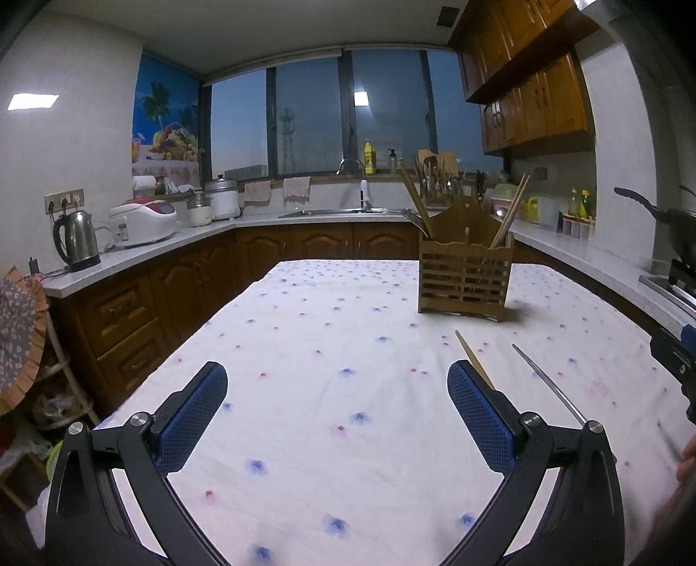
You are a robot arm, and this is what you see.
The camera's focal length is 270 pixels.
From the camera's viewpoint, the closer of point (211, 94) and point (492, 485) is point (492, 485).
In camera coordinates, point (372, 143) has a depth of 1.88 metres.
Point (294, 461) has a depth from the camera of 0.17 metres.
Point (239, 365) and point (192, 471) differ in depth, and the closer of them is point (192, 471).
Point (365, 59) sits 1.63 metres from the camera.
